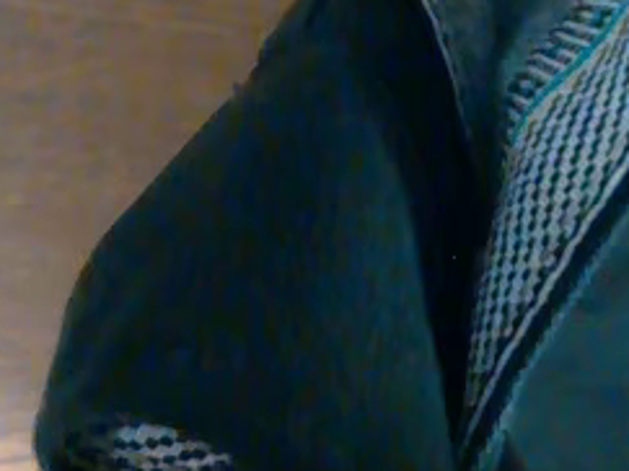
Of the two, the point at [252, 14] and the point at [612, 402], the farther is the point at [612, 402].
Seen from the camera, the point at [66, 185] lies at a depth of 28.6 centimeters.
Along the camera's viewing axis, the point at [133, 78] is 28.4 centimeters out.
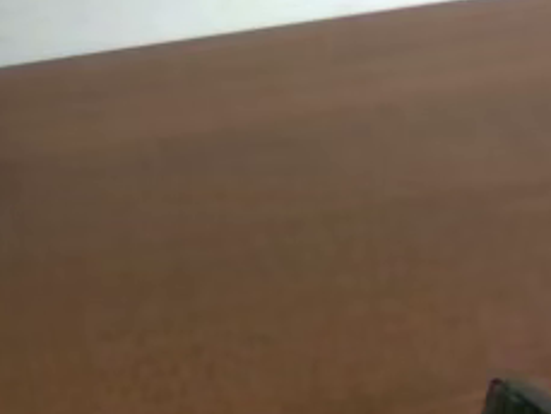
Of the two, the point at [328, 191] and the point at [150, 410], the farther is the point at [328, 191].
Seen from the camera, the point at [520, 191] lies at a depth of 44.6 centimeters.
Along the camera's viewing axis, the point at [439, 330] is 35.8 centimeters out.
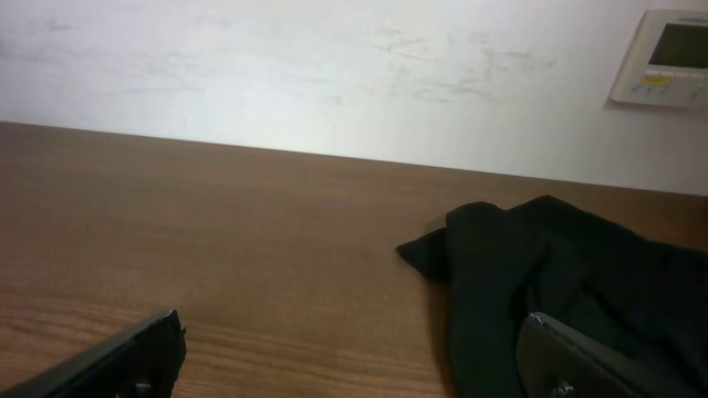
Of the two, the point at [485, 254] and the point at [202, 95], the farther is the point at [202, 95].
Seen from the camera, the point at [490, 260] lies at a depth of 34.7 centimeters.
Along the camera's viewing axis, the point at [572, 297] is 32.9 centimeters out.
